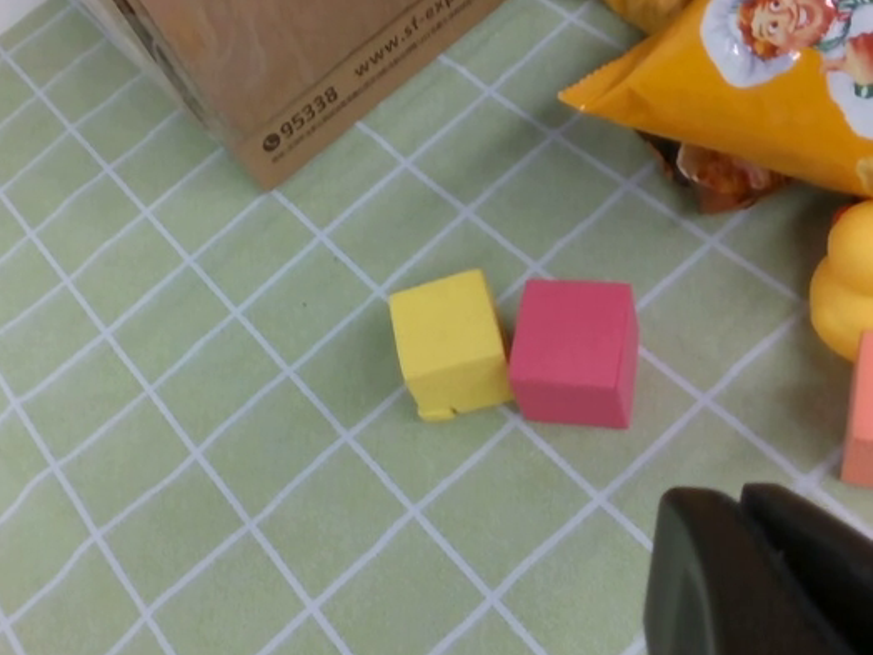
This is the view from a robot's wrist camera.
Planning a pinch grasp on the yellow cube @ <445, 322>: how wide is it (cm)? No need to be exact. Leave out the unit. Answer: 3
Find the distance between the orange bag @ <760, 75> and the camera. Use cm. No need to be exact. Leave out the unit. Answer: 31
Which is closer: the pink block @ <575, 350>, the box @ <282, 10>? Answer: pink block
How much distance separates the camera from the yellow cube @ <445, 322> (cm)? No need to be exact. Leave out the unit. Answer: 35
